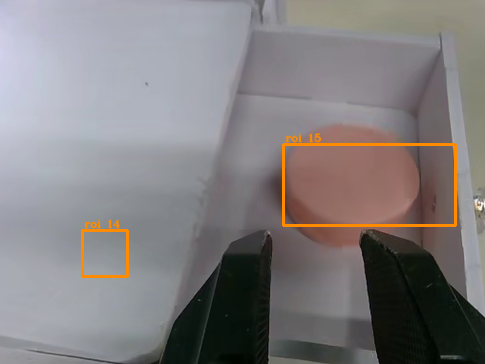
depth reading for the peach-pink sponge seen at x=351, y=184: 145 mm
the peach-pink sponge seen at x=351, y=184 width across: 52 mm
